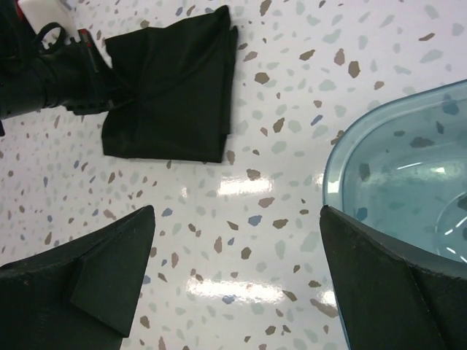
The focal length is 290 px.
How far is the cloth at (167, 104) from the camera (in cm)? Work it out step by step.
Physical size ≈ 20.3 cm
Edges: (165, 158), (172, 25)
Size in the image = √((172 − 165)² + (158 − 25)²) = 133 px
Distance = focal length × physical size ÷ size in the image = 290 × 20.3 ÷ 133 = 44.3 cm
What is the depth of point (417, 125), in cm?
29.0
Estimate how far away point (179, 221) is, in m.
0.40
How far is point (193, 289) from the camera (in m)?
0.38
